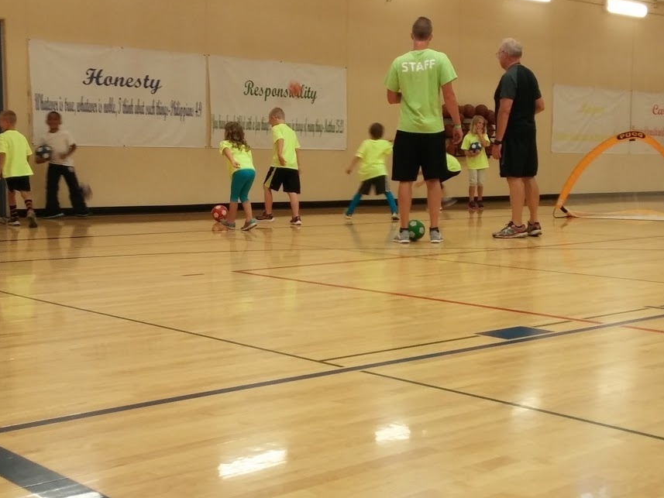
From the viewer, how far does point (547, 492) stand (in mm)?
2176

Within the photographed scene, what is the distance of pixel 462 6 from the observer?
17.0 metres

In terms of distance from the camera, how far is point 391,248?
26.8 feet

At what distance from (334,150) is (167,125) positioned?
304cm

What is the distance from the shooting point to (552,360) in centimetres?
361

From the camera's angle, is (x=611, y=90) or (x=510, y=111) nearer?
(x=510, y=111)

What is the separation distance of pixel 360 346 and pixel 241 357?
19.9 inches

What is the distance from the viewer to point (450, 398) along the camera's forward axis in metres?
3.04

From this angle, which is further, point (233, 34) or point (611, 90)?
point (611, 90)

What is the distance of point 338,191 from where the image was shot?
15942mm

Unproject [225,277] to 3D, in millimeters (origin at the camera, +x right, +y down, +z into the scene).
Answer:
(-667, 181, 6154)

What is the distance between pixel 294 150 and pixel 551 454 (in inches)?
356

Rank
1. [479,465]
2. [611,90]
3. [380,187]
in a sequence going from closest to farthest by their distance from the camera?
[479,465], [380,187], [611,90]

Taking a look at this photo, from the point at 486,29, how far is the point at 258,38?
481 centimetres

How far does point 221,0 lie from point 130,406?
1202cm

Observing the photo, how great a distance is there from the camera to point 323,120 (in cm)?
1559

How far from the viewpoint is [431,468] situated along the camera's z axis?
237 cm

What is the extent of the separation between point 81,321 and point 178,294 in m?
0.97

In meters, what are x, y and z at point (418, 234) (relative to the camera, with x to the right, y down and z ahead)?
(0.76, -0.13, 8.57)

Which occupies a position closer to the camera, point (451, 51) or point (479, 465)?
point (479, 465)

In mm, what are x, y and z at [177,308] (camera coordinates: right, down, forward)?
(-769, 298, 4893)

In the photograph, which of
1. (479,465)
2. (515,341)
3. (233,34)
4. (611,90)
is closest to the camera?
(479,465)

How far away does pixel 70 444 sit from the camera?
2567mm
